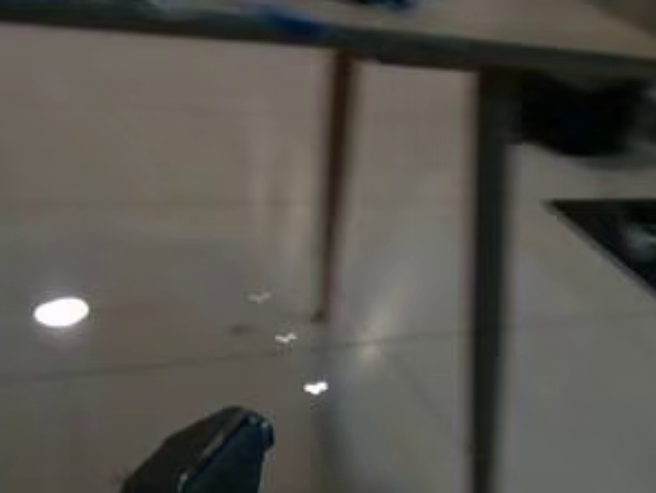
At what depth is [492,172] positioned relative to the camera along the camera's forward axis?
0.90 m

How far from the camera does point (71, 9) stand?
0.62 m

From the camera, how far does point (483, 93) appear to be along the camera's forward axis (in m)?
0.87

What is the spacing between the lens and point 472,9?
79.0 cm

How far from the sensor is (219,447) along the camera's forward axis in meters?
0.09
